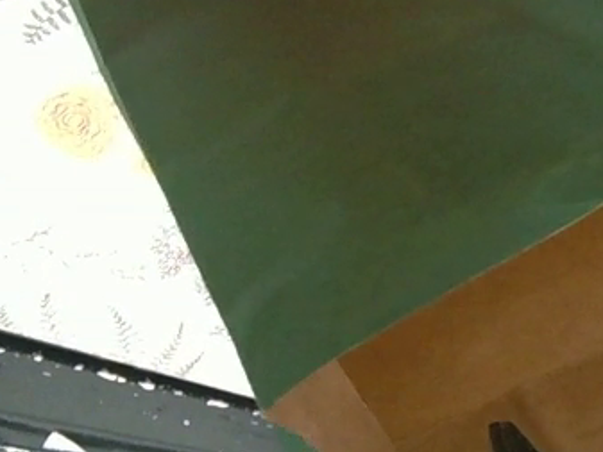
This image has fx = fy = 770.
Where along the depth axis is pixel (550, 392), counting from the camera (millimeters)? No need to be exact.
approximately 201 millimeters

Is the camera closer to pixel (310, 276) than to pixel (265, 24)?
yes

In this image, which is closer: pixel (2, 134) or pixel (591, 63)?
pixel (591, 63)

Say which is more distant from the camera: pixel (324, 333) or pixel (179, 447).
pixel (179, 447)

